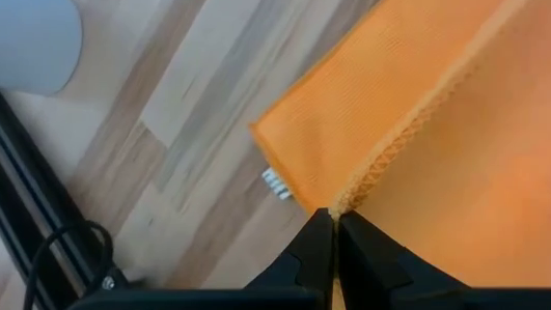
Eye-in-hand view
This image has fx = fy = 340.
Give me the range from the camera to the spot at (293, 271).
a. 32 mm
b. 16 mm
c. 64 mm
c. 64 mm
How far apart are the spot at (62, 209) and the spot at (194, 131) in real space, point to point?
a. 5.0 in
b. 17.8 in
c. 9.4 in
a. 5.0 in
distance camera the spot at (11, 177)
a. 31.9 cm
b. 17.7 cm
a. 31.9 cm
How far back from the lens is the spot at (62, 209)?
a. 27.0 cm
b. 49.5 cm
a. 27.0 cm
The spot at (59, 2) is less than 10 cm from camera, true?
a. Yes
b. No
b. No
